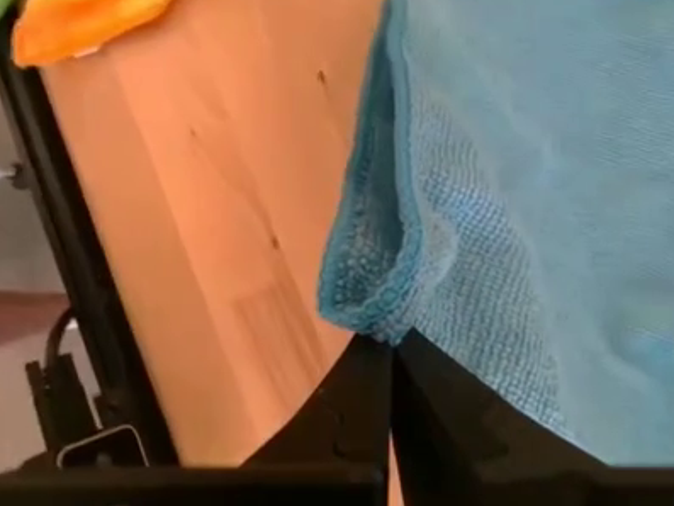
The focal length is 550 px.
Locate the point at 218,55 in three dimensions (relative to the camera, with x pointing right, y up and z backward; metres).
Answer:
(-0.056, 0.094, -0.262)

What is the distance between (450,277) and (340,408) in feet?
0.180

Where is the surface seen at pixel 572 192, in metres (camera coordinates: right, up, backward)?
(0.086, 0.022, -0.197)

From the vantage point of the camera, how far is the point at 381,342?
91 millimetres

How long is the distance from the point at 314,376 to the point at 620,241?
13.6 centimetres

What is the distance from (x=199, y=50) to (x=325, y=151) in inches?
3.34

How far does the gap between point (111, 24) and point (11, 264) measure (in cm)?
141.1

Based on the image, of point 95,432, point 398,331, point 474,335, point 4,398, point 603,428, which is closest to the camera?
point 398,331

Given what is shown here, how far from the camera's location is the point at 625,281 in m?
0.193

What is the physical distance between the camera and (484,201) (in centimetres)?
12.2

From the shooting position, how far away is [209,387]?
0.266m

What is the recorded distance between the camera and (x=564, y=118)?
198mm

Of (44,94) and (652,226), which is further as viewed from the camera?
(44,94)

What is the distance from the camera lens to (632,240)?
0.633 ft

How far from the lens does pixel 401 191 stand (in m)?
0.108

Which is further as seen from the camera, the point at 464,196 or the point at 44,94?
the point at 44,94

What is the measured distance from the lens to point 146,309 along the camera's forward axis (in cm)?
27.9

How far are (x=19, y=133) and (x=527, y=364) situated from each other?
0.984 ft

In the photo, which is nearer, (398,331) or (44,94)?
(398,331)

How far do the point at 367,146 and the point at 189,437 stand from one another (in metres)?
0.205

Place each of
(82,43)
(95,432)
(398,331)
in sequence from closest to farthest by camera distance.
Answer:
(398,331) → (95,432) → (82,43)

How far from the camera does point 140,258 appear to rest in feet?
0.918

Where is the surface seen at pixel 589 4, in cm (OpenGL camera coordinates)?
(9.2, 9.1, -19.8)
